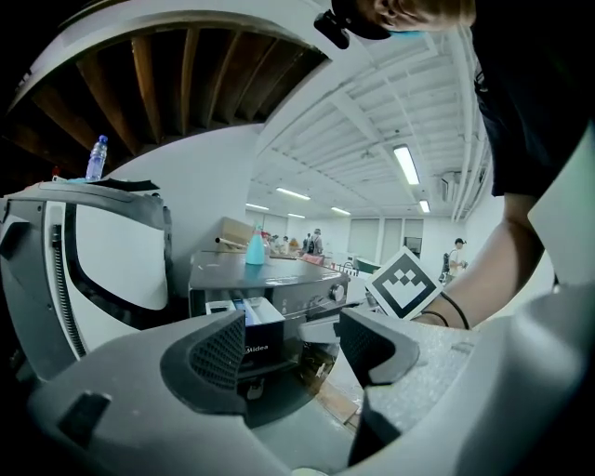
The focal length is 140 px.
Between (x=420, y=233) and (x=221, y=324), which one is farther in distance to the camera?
(x=420, y=233)

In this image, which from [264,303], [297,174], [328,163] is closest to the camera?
[264,303]

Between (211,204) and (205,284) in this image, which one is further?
(211,204)

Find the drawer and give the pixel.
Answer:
(255, 321)

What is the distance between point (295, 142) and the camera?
2.23 metres

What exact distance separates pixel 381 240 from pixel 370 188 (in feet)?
8.02

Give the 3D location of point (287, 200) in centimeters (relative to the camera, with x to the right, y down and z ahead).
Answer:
(-28.5, -131.9, 478.4)

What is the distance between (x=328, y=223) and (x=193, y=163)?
17.034 feet

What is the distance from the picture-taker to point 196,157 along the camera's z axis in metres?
1.26

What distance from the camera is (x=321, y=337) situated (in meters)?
0.17

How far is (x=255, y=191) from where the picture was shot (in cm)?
442.6

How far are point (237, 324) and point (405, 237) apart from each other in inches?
239.78

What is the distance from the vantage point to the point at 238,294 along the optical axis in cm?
31.4

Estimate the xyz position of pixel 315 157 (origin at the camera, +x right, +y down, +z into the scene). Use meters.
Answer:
(0.401, -1.636, 2.597)

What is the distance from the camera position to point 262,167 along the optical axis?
323.2 centimetres

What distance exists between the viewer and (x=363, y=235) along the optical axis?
5.32 meters

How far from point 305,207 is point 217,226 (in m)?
3.85

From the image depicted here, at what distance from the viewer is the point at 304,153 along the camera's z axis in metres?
2.54
